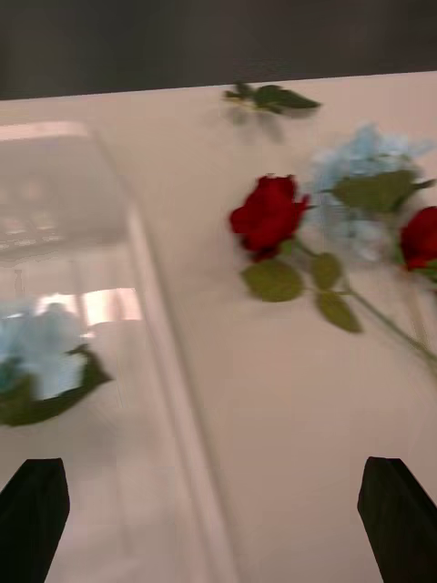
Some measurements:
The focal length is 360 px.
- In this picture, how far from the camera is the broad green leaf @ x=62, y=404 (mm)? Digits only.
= 291
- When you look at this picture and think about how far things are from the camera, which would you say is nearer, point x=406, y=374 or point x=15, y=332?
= point x=15, y=332
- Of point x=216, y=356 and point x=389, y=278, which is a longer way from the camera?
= point x=389, y=278
